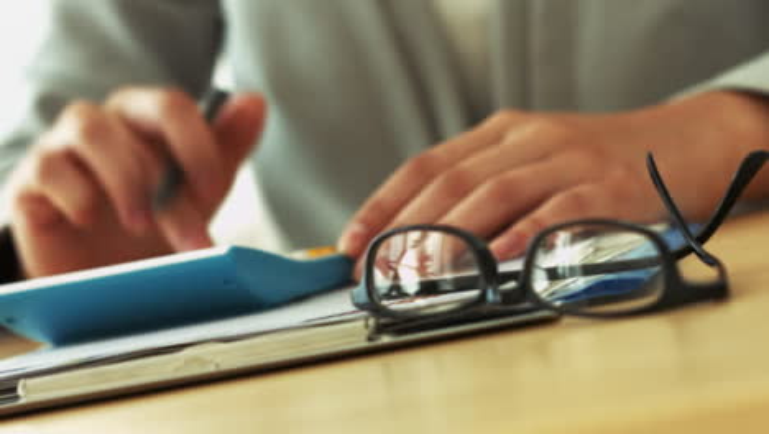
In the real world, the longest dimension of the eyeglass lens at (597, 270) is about 5 centimetres.
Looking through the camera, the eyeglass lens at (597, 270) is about 50 centimetres away.
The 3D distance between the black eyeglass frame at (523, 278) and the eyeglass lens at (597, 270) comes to 4 centimetres.
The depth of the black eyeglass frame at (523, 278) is 47 centimetres.
